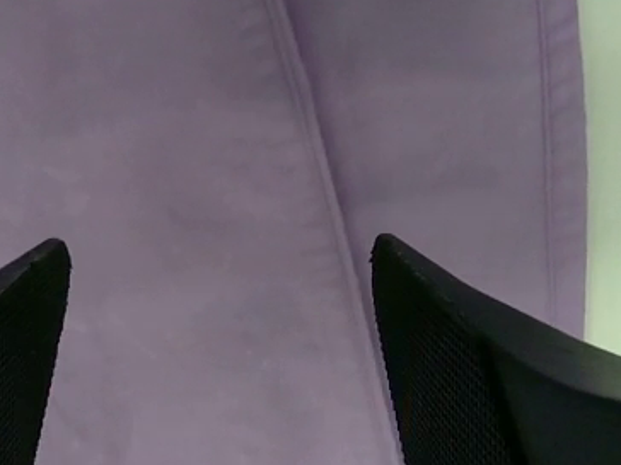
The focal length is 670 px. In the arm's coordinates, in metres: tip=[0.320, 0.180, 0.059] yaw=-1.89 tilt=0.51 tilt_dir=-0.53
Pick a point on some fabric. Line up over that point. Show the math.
Fabric: at (31, 19)
Spot straight below the gripper: (194, 168)
Offset right in the image: about -0.042 m
Offset up in the image: about 0.044 m
Image right, in the arm's axes = (cos(yaw), sin(yaw)) = (cos(-1.89), sin(-1.89)) = (-0.314, -0.949)
Image up, in the arm's axes = (-sin(yaw), cos(yaw)) = (0.949, -0.314)
Move = offset right * image right + offset up * image up = -0.042 * (-0.314, -0.949) + 0.044 * (0.949, -0.314) = (0.055, 0.026) m
New position = tip + move = (0.320, 0.180) + (0.055, 0.026) = (0.375, 0.206) m
Distance to move = sqrt(0.055^2 + 0.026^2) = 0.061 m
Lined up already (within 0.02 m)? 0.061 >= 0.02, so no
